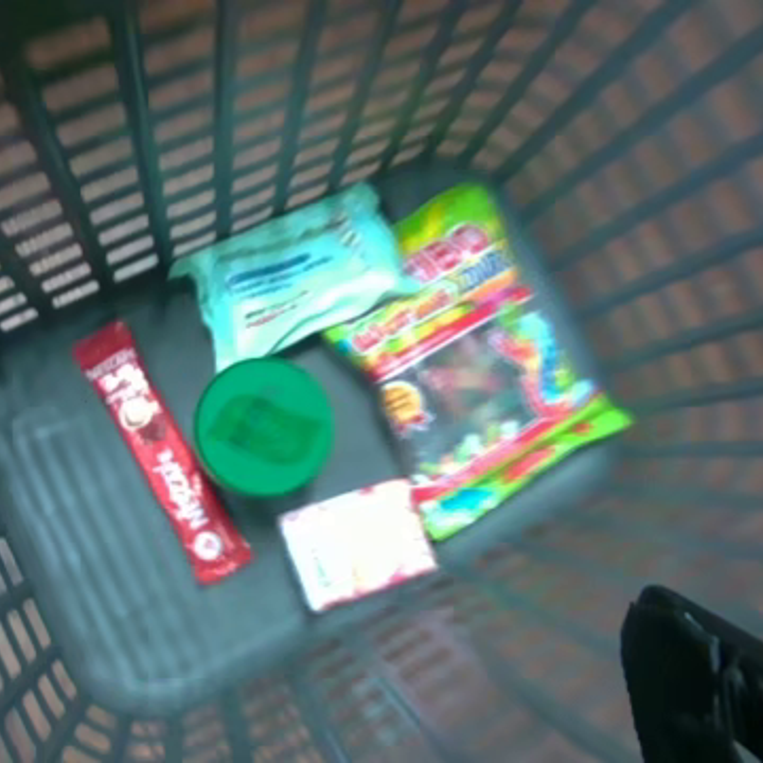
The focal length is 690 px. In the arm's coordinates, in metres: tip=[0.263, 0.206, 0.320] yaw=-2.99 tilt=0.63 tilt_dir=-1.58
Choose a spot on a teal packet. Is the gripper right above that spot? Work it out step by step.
Teal packet: at (295, 276)
Going straight down, the gripper lands at: (220, 531)
Offset right in the image ~ 0.038 m
Offset up in the image ~ 0.142 m
Image right, in the arm's axes = (cos(yaw), sin(yaw)) = (cos(-2.99), sin(-2.99)) = (-0.989, -0.151)
Image up, in the arm's axes = (-sin(yaw), cos(yaw)) = (0.151, -0.989)
Move = offset right * image right + offset up * image up = 0.038 * (-0.989, -0.151) + 0.142 * (0.151, -0.989) = (-0.016, -0.146) m
Goal = tip + move = (0.263, 0.206) + (-0.016, -0.146) = (0.247, 0.060) m
Distance to move = sqrt((-0.016)**2 + (-0.146)**2) = 0.147 m
Lined up (within 0.02 m)? 0.147 >= 0.02, so no
